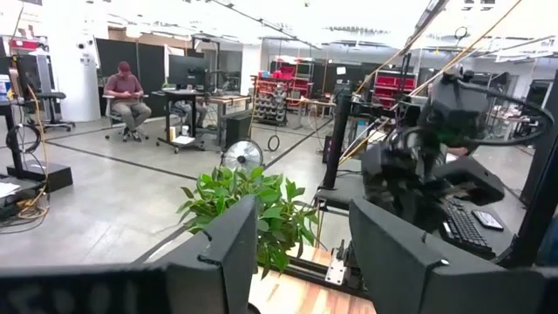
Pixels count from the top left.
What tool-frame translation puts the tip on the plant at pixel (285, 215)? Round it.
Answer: left 0 inches; down 8 inches; forward 13 inches
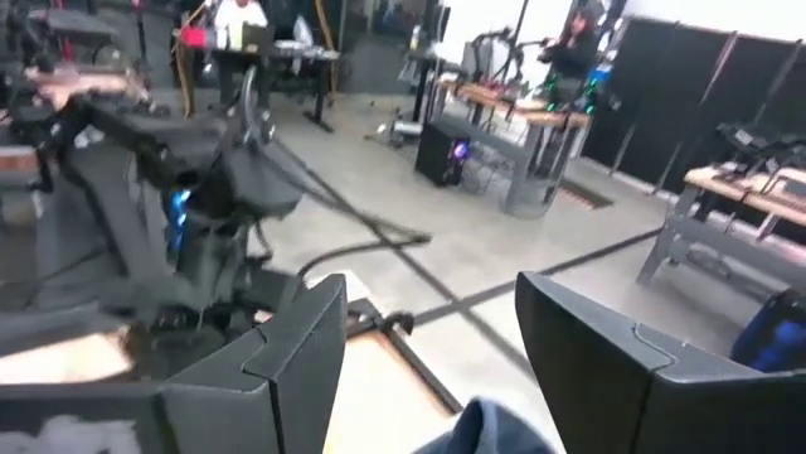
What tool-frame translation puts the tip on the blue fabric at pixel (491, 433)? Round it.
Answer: right 3 inches; down 12 inches; forward 9 inches
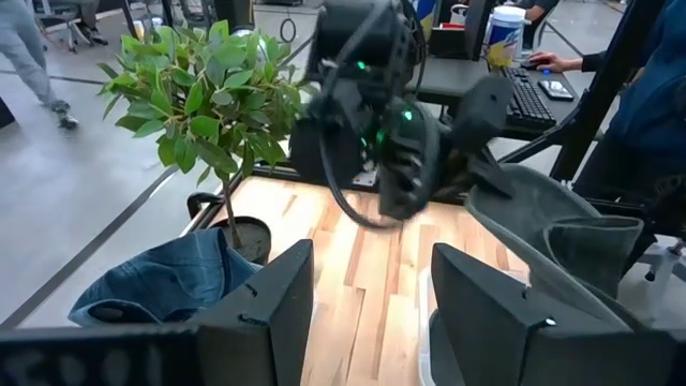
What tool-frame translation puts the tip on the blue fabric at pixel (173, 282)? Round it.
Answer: left 10 inches; down 8 inches; forward 12 inches
